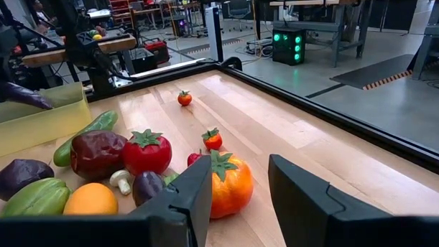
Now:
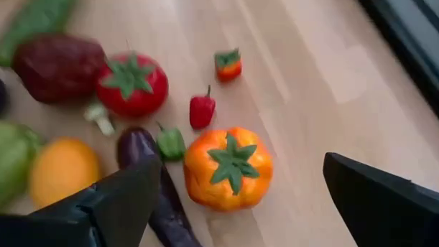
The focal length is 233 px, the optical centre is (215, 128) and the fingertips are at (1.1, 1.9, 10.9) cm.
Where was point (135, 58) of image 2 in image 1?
[149, 131]
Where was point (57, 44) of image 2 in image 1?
[102, 131]
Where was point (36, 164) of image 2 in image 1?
[70, 198]
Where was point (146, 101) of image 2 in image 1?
[156, 151]
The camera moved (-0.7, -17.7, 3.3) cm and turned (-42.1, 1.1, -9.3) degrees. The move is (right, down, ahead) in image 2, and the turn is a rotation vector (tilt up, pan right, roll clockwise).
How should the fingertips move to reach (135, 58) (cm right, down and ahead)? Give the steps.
In image 1: (149, 131)
Lens distortion: small
Without the rotation = (149, 131) rotated by (42.1, -1.1, 9.3) degrees = (138, -95)
Disparity in y = -95 − 58 = -153 px
Pixels from centre = -95 − 128 = -223 px
Depth = (focal length × move down − pixels from centre × move ahead) ÷ disparity = (233 × (-17.7) − (-223) × 3.3) ÷ (-153) = (-4124.1 − (-735.9)) ÷ (-153) = -3388.2 ÷ (-153) = 22.1 cm
Right of the camera = (x − centre x) × depth ÷ focal length = (135 − 215) × 22.1 ÷ 233 = -7.6 cm
Down from the camera = (y − centre y) × depth ÷ focal length = (58 − 128) × 22.1 ÷ 233 = -6.6 cm
Offset = (right, down, depth) − fingertips = (-7.6, -6.6, 22.1) − (1.1, 1.9, 10.9) = (-8.7, -8.5, 11.2) cm
Between the fingers? no
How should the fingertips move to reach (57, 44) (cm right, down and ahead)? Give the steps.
In image 1: (102, 131)
Lens distortion: small
Without the rotation = (102, 131) rotated by (42.1, -1.1, 9.3) degrees = (71, -109)
Disparity in y = -109 − 44 = -153 px
Pixels from centre = -109 − 128 = -237 px
Depth = (focal length × move down − pixels from centre × move ahead) ÷ disparity = (233 × (-17.7) − (-237) × 3.3) ÷ (-153) = (-4124.1 − (-782.1)) ÷ (-153) = -3342 ÷ (-153) = 21.8 cm
Right of the camera ≈ -15.0 cm
Down from the camera ≈ -8.0 cm
Offset = (right, down, depth) − fingertips = (-15.0, -8.0, 21.8) − (1.1, 1.9, 10.9) = (-16.1, -9.9, 10.9) cm
Between the fingers? no
